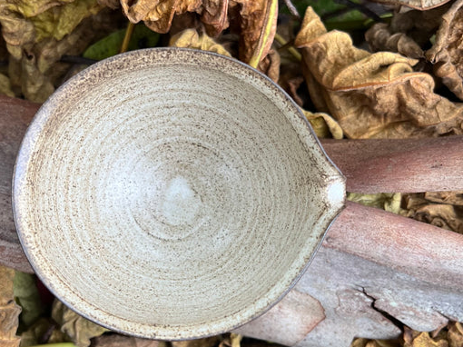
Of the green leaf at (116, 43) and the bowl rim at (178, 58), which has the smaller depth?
The bowl rim.

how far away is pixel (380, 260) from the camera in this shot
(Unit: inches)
Approximately 14.8 in.

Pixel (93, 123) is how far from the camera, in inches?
Approximately 14.3 in.

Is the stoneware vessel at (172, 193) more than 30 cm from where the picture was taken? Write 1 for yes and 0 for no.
1

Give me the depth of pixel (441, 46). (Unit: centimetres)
Approximately 38.6 cm.

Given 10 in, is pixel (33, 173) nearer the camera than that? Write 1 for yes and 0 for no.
0

